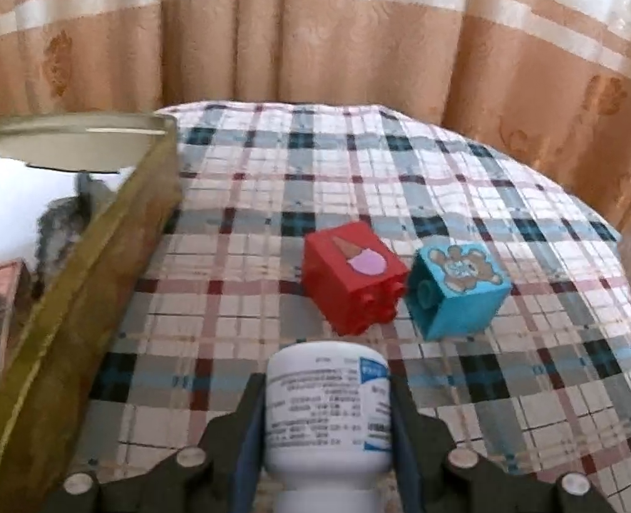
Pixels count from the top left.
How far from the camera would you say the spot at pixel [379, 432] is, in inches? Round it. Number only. 3
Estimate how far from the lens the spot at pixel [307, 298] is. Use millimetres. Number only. 183
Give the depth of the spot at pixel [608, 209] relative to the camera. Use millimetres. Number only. 513
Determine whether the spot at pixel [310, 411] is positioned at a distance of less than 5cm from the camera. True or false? False.
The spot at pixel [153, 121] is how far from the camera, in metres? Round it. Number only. 0.21
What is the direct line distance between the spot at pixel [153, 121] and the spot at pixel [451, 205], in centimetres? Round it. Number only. 20
